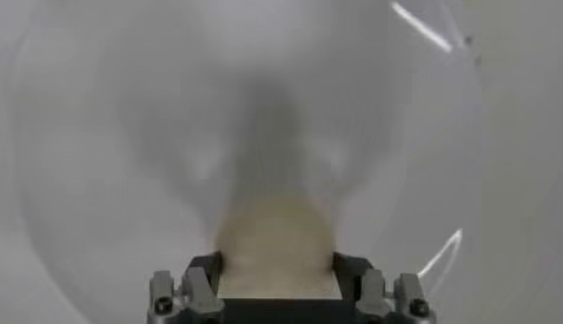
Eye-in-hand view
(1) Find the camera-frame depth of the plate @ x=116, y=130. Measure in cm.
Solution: 25 centimetres.
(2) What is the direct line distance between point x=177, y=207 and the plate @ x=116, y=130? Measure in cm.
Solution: 7 centimetres.
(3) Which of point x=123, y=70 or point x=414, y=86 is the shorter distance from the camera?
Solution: Point x=123, y=70.
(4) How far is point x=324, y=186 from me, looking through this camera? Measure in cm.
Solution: 28 centimetres.
